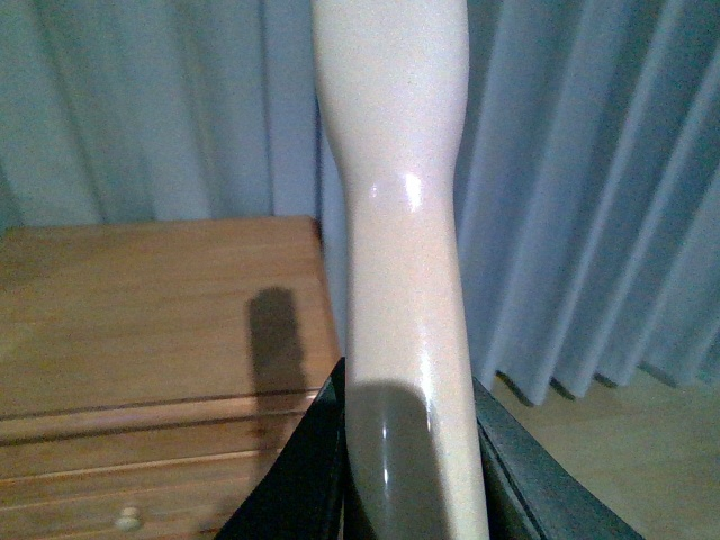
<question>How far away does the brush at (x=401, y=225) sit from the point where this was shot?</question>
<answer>0.087 metres.</answer>
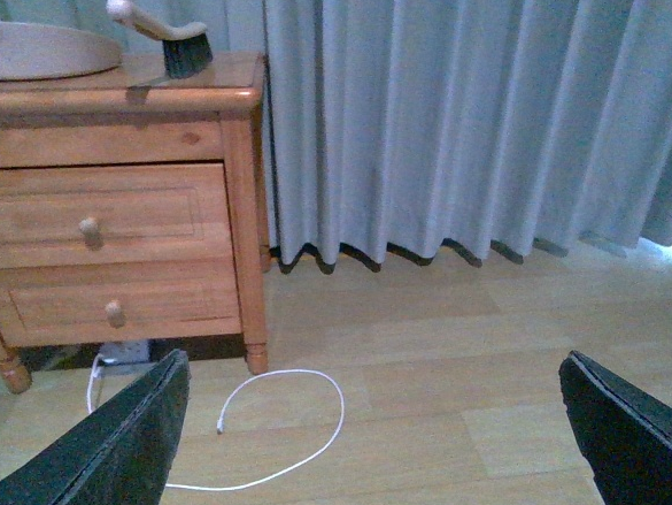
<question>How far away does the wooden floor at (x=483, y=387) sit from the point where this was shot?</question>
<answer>0.850 metres.</answer>
